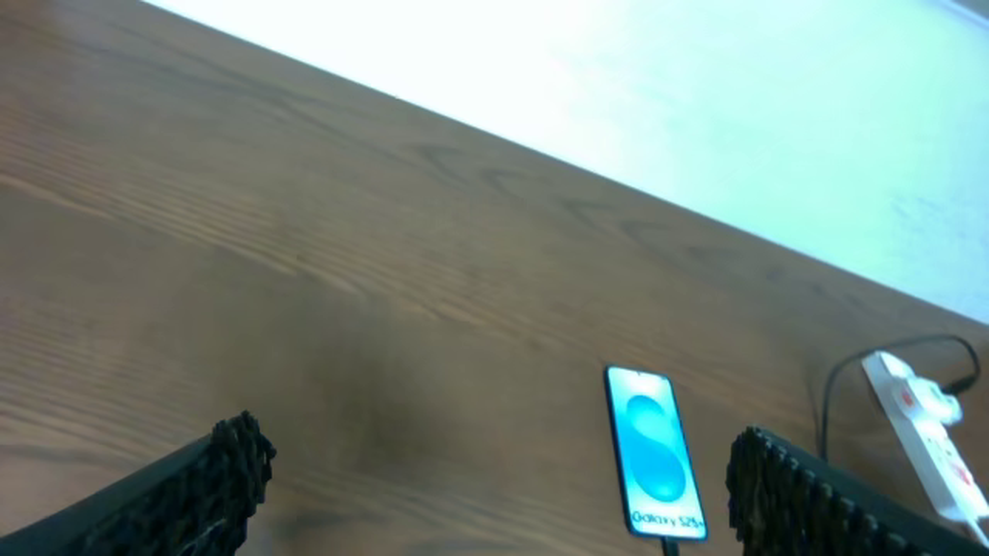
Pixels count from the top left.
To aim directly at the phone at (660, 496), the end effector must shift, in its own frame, down.
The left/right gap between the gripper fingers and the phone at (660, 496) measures 14.0 centimeters right.
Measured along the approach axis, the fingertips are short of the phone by 23.7 centimeters.
